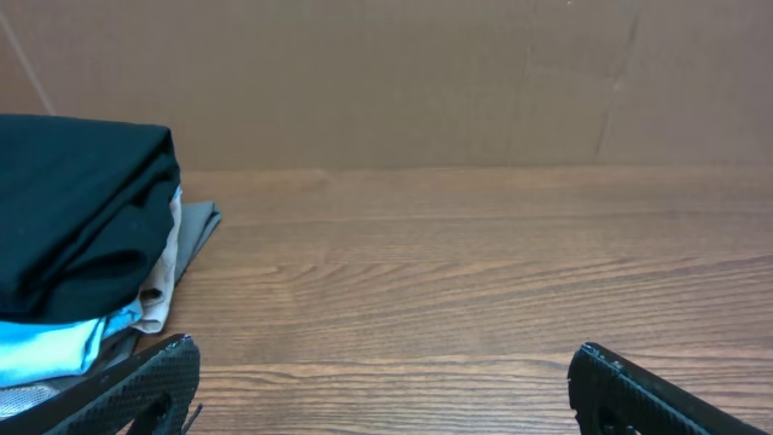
The axial distance from the jaws to the dark fabric @ [89, 170] is two hundred twenty-six millimetres.
The dark fabric @ [89, 170] is positioned to the gripper's left.
